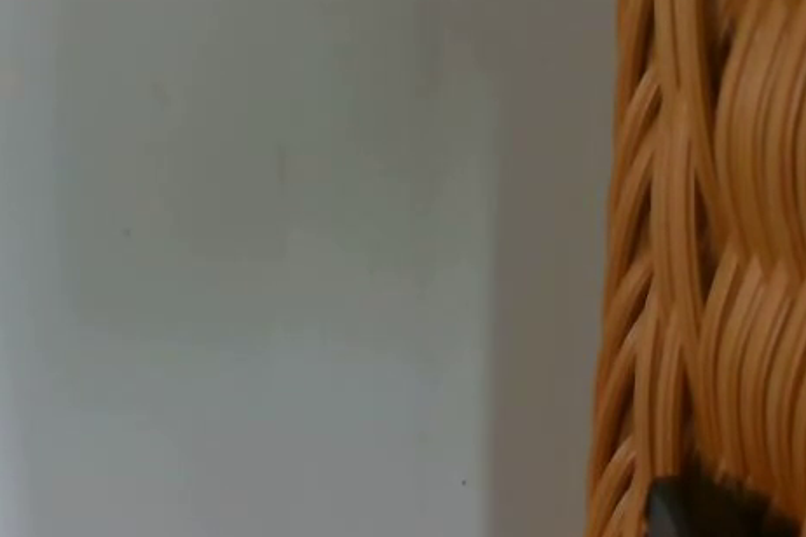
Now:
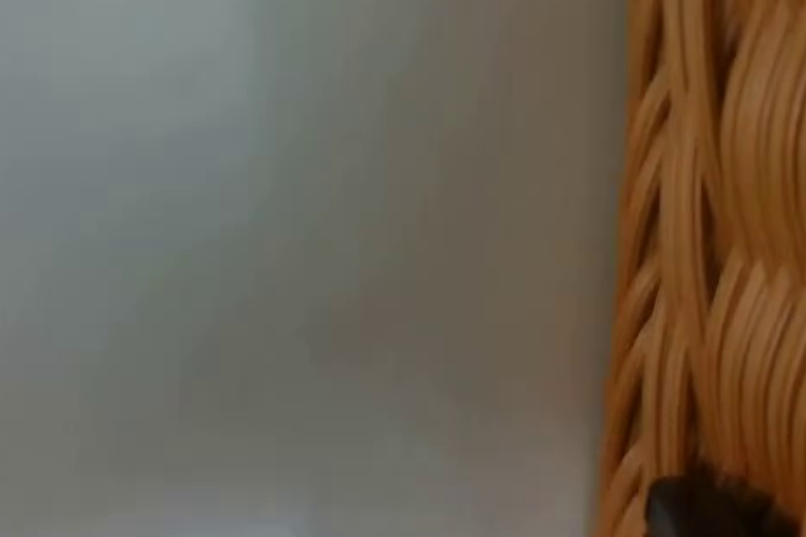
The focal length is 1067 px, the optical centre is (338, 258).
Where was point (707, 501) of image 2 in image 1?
on the gripper
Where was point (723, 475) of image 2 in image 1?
moved
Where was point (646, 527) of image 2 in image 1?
on the gripper
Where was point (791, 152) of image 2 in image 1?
moved
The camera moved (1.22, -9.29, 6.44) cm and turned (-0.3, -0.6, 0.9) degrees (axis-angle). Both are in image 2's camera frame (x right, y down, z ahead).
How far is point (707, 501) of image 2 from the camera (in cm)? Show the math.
Match in image 1: it moves with the camera, so can't triangulate
Depth ≈ 12.2 cm
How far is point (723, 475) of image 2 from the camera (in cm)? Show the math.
Match in image 1: it moved, so can't triangulate
Depth ≈ 12.7 cm
